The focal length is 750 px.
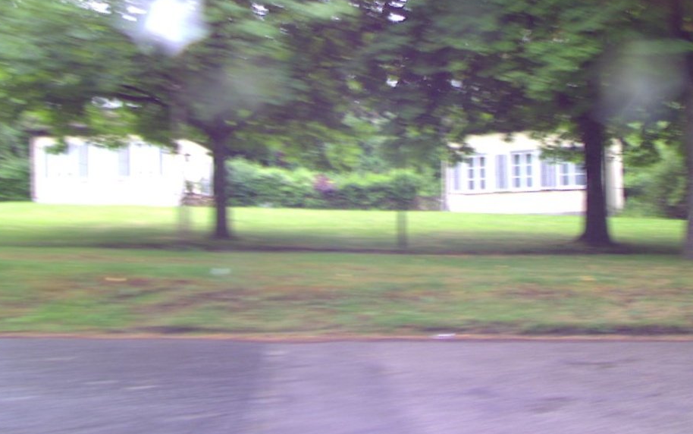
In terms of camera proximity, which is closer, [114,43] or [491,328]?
[491,328]

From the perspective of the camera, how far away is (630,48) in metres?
11.6

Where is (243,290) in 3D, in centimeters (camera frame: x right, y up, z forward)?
(-144, -99, 1051)

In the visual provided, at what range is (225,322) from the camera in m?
9.91

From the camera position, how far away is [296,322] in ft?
32.8

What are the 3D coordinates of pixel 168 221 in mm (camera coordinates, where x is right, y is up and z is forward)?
(-5262, -144, 22162)

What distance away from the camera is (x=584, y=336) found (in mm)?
9697

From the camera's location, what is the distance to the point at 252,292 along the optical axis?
10.5 m

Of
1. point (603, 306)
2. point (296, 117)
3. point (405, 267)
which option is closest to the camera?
point (603, 306)

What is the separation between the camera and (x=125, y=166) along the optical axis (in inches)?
1493

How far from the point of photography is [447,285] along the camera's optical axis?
10.9 metres

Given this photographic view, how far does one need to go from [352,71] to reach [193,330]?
39.3 ft

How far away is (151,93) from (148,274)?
307 inches

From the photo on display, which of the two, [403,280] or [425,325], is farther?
[403,280]

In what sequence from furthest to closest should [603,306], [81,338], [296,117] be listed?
[296,117] → [603,306] → [81,338]

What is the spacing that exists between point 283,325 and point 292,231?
399 inches

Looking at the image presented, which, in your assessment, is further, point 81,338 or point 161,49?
point 161,49

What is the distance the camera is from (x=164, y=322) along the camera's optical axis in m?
9.88

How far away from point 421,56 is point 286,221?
8.75 metres

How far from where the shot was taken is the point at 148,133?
2016cm

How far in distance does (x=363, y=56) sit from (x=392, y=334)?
8.29 m

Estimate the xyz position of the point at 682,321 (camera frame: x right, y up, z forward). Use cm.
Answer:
(454, -136, 1029)

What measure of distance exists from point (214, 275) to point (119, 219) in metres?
12.7
